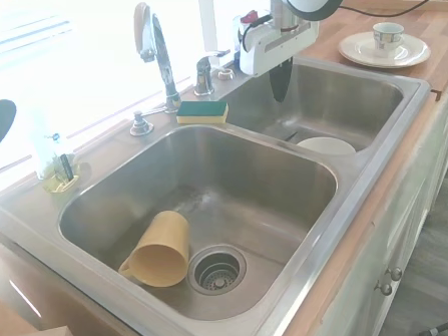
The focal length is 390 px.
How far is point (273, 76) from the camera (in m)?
0.769
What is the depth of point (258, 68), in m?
0.681
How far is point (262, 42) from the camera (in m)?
0.661
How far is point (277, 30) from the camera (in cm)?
68.3
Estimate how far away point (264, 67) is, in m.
0.694
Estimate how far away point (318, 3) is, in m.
0.533
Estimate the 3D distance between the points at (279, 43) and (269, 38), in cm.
3.8
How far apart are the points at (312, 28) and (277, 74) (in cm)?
11.6
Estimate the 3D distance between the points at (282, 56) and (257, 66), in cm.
7.1
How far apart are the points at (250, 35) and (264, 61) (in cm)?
5.5
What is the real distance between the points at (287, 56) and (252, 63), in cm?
9.6
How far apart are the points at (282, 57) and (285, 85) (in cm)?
7.6
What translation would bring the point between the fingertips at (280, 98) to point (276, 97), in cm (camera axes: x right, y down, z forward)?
-0.8, -0.2, -0.6
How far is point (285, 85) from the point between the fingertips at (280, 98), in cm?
3.7
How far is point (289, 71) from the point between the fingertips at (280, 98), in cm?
6.4
